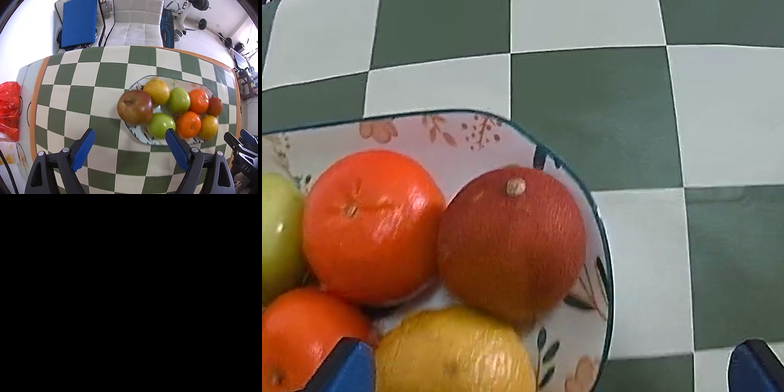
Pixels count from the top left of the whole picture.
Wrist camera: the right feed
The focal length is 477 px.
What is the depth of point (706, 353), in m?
0.20
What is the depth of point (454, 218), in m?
0.17
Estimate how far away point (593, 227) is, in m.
0.19
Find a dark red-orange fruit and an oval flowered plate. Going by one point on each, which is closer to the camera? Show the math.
Dark red-orange fruit: at (511, 243), depth ≈ 15.7 cm
Oval flowered plate: at (438, 132), depth ≈ 20.7 cm
Comparison: 15.7 < 20.7
Closer to the camera: dark red-orange fruit
